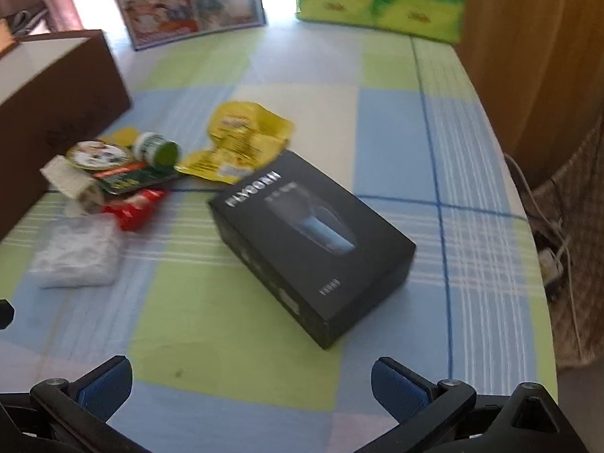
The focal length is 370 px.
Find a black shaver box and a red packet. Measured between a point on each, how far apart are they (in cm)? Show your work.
Black shaver box: pixel (312, 247), depth ≈ 22.7 cm
Red packet: pixel (133, 208), depth ≈ 29.3 cm
Offset in the image plane ≈ 14.2 cm
Depth offset = 29.3 − 22.7 = 6.6 cm
Total distance = √(offset in the image plane² + depth offset²) = √(14.2² + 6.6²) = 15.7 cm
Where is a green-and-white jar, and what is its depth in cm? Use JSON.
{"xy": [156, 149], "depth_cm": 30.8}
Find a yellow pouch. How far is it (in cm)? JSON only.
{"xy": [240, 136], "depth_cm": 32.7}
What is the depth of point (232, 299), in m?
0.267
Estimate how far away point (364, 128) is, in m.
0.340
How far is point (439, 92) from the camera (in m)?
0.359
